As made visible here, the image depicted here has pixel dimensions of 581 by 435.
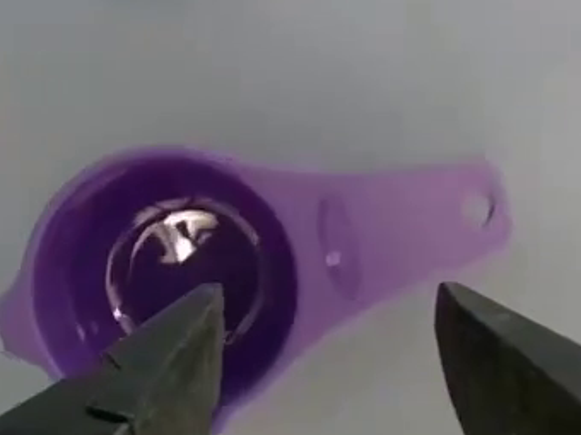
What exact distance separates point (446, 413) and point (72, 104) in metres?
0.17

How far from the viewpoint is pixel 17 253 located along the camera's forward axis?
0.19m

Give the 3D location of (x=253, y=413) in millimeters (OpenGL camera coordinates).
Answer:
(-12, -66, -187)

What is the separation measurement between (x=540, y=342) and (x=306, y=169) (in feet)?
0.39

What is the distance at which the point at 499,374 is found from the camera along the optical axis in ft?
0.27

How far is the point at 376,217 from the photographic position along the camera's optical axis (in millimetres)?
187

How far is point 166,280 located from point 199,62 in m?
0.08

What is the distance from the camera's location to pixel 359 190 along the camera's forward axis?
188mm

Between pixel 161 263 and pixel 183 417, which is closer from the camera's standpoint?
pixel 183 417

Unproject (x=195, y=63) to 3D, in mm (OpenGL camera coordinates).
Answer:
(-33, 53, -193)

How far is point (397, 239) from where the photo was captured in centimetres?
18.7

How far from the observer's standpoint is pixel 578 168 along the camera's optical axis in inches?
7.38

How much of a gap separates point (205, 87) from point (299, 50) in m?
0.04

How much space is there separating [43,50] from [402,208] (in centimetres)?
13.7

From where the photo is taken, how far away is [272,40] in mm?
192

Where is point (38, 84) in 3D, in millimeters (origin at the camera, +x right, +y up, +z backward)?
(-88, 47, -196)

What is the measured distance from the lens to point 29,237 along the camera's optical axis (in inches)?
7.52

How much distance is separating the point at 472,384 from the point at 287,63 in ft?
0.44

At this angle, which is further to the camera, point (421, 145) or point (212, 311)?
point (421, 145)

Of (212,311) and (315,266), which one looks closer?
(212,311)

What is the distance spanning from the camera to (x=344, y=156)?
0.19 meters
